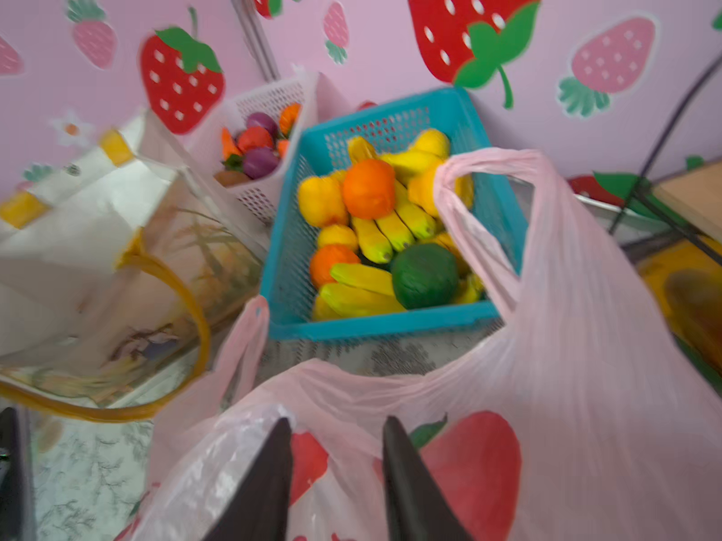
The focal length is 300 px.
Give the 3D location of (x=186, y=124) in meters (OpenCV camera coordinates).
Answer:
(-0.386, -0.301, 0.630)

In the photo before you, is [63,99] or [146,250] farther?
[63,99]

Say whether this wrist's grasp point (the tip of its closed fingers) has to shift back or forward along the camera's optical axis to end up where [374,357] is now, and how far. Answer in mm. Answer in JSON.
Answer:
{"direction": "forward", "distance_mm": 263}

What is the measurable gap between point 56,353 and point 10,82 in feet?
1.602

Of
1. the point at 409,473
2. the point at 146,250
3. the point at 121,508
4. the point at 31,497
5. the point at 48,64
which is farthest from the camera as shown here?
the point at 48,64

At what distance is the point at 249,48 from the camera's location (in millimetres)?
664

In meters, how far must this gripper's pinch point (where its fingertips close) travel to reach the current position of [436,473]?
0.051

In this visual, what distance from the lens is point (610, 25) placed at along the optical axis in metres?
0.310

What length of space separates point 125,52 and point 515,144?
68.4 cm

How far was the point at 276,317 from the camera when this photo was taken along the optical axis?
12.17 inches

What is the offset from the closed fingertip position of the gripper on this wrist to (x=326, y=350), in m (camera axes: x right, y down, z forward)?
(-0.036, 0.044, 0.282)

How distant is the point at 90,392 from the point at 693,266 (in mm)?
576

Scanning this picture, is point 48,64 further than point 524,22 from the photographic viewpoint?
Yes

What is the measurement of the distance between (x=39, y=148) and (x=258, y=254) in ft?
1.581

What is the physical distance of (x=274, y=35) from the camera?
24.78 inches

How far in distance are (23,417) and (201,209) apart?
0.460 m

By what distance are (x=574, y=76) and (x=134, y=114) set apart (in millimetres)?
720

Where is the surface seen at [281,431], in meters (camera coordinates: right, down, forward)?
(-0.023, 0.042, 0.084)

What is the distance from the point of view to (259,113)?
630mm

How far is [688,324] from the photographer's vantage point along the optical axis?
0.758 ft

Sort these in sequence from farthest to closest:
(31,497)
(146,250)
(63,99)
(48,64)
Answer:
(63,99) → (48,64) → (31,497) → (146,250)

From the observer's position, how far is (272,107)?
65.3 centimetres

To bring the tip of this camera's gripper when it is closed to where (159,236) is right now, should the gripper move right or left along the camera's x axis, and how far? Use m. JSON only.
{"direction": "left", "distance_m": 0.171}

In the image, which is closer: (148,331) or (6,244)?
(148,331)

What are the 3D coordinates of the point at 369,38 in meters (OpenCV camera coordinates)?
(0.012, -0.357, 0.493)

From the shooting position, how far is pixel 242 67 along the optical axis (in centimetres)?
66.8

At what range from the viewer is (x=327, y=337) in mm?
271
